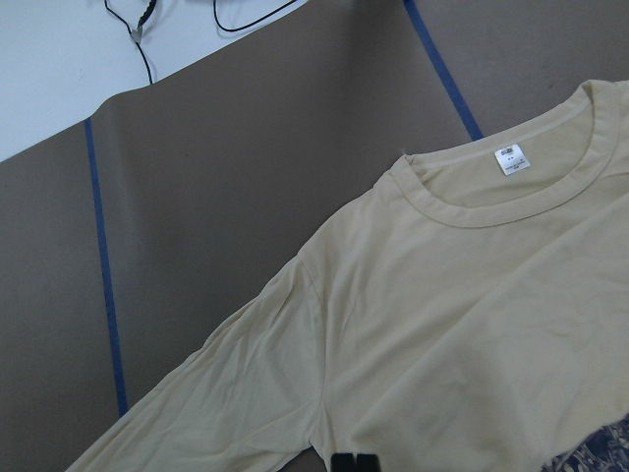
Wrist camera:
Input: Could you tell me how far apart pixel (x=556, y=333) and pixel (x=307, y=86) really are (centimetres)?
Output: Roughly 32.7 cm.
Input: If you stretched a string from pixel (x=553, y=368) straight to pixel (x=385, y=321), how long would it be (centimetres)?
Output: Roughly 12.7 cm.
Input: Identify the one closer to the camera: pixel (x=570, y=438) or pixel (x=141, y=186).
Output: Pixel (x=570, y=438).
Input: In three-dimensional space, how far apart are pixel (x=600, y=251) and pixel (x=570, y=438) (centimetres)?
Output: Roughly 13.8 cm.
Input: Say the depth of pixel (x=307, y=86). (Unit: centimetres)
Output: Roughly 47.5 cm.
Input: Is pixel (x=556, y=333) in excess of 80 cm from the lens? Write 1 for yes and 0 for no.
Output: 0
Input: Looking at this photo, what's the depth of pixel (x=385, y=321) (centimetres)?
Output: Roughly 37.8 cm.
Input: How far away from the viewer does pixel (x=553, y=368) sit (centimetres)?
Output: Roughly 32.8 cm.
